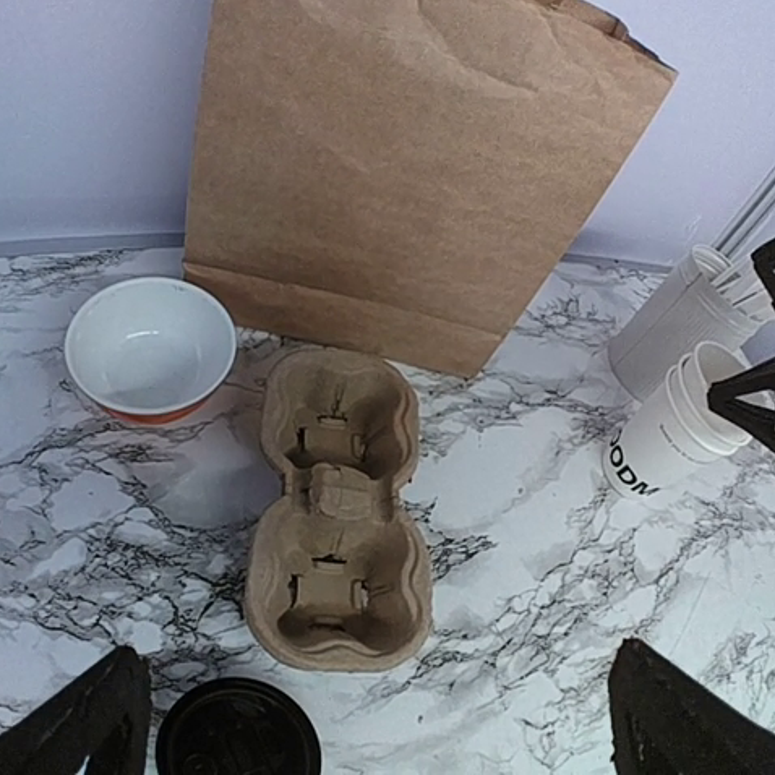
Input: Relative to the gripper, where exactly is the lid located at (237, 732): left/right, above/below, ahead/behind?
[A] 75mm right, then 185mm down, then 93mm forward [B] 75mm left, then 185mm down, then 93mm forward [C] 75mm right, then 185mm up, then 93mm forward [D] 75mm left, then 185mm up, then 93mm forward
Output: B
